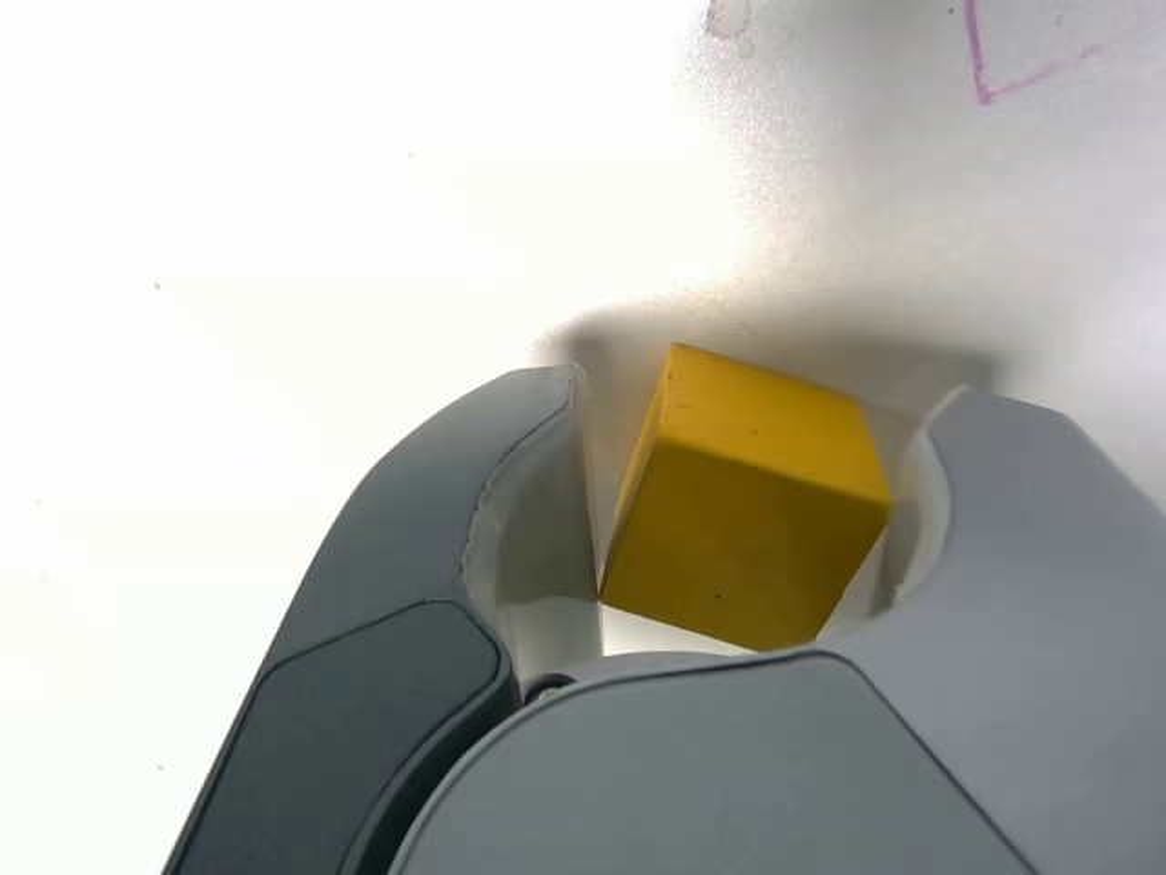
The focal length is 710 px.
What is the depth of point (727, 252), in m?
0.14
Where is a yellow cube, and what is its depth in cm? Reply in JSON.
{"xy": [753, 494], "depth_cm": 11.3}
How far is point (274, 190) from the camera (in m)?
0.14
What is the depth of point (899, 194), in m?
0.12
